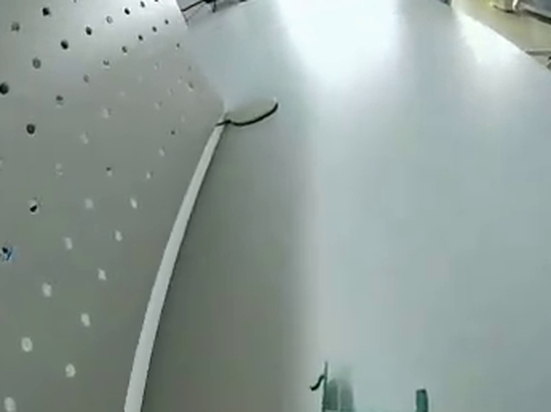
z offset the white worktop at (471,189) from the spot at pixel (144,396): 2.4 cm
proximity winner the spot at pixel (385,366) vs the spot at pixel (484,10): the spot at pixel (385,366)
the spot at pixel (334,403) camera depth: 11.7 cm
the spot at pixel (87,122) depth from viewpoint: 16.2 cm
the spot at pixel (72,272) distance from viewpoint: 13.6 cm
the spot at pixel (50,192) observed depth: 13.2 cm
